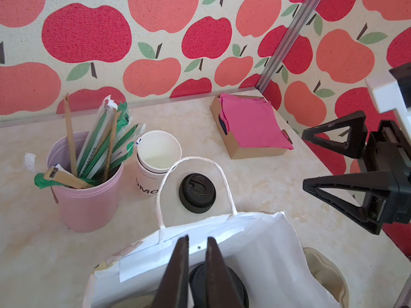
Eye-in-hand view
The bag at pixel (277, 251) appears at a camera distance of 0.258 m.
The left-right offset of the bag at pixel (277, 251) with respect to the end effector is 0.099 m to the right.
